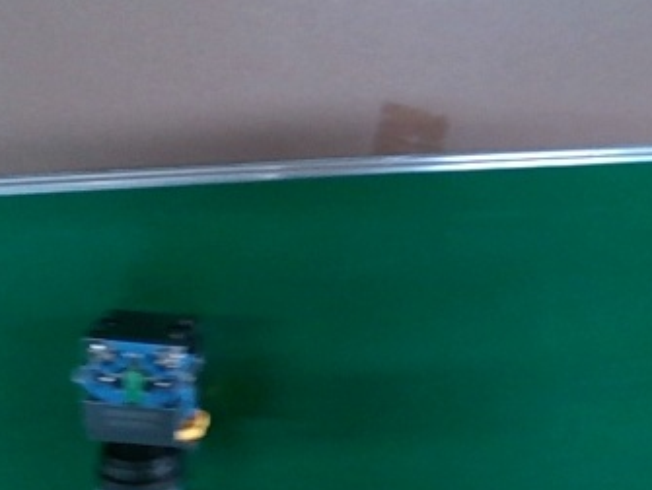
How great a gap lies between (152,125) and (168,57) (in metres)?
0.029

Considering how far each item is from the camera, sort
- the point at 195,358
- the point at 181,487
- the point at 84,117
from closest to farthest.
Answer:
1. the point at 195,358
2. the point at 181,487
3. the point at 84,117

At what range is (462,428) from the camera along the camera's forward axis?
283mm

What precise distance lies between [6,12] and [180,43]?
67 mm

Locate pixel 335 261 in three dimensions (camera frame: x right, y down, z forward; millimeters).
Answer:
(4, 6, 267)

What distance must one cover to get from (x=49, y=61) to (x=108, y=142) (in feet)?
0.125

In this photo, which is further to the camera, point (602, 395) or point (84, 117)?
point (84, 117)

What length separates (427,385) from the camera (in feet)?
0.914

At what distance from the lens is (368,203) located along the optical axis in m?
0.261

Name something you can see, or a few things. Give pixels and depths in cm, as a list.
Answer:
- green button (141, 409): 25.2 cm

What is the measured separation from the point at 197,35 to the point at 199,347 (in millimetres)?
131

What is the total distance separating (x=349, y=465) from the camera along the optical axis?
289mm

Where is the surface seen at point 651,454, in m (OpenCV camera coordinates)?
(0.129, 0.083, 0.281)

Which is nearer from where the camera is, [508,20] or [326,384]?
[326,384]

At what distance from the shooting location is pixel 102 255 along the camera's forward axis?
271 mm

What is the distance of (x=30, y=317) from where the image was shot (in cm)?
27.8

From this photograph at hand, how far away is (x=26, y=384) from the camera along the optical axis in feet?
0.937

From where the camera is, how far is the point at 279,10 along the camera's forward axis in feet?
1.023
